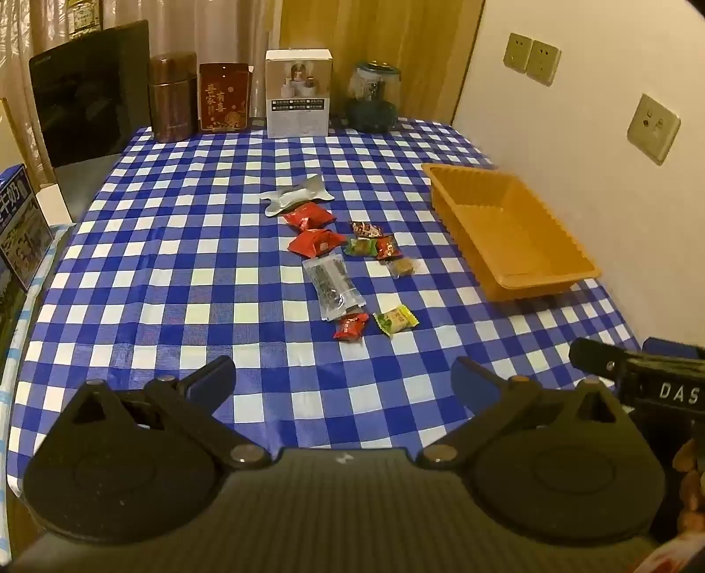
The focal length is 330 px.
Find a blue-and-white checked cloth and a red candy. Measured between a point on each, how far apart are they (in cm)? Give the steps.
Blue-and-white checked cloth: at (175, 273), depth ≈ 36.7 cm
Red candy: at (312, 243), depth ≈ 40.4 cm
Offset across the image ≈ 17.2 cm
Depth offset = 40.4 - 36.7 = 3.7 cm
Total distance = √(offset across the image² + depth offset²) = √(17.2² + 3.7²) = 17.6 cm
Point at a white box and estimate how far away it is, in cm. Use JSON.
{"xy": [297, 76], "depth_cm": 56.0}
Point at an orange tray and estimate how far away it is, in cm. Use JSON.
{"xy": [520, 253], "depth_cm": 47.8}
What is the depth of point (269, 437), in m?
0.26
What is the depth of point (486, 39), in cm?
62.0
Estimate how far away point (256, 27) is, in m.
0.56
